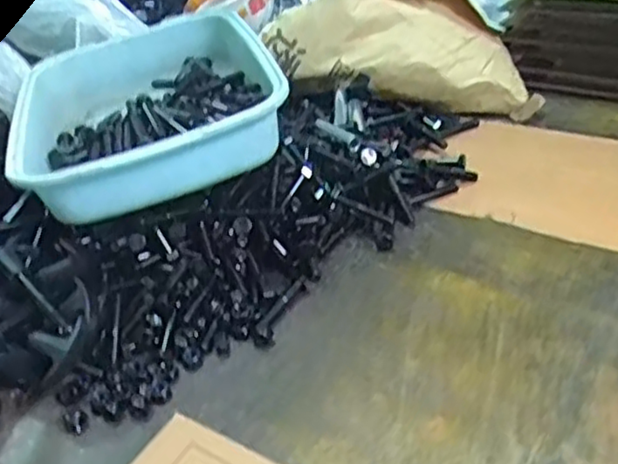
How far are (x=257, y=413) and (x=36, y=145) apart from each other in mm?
329

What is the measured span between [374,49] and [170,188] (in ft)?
1.065

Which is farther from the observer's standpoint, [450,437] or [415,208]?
[415,208]

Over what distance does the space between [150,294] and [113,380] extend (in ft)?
0.241

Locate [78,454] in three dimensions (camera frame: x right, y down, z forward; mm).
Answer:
(-164, 158, 484)

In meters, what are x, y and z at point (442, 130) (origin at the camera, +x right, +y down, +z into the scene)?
(0.149, -0.112, 0.771)

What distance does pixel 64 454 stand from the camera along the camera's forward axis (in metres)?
0.488

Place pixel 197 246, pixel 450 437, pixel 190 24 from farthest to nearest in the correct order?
pixel 190 24
pixel 197 246
pixel 450 437

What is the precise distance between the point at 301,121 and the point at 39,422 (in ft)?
1.281

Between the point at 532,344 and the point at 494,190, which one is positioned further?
the point at 494,190

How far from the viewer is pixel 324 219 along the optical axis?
612mm

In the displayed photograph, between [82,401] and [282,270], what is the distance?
0.200 m

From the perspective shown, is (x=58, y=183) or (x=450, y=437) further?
(x=58, y=183)

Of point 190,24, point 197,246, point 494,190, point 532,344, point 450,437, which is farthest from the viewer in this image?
point 190,24

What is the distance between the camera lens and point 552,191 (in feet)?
2.144

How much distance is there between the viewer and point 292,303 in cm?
57.7

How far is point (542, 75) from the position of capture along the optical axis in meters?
0.825

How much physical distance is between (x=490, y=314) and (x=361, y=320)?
0.099 m

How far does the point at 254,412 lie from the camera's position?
49.2cm

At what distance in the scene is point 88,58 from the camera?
764 mm

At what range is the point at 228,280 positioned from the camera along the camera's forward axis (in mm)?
590

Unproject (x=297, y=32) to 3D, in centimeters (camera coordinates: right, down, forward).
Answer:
(-1.3, -22.5, 78.5)

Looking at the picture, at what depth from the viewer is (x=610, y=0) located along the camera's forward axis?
731 mm
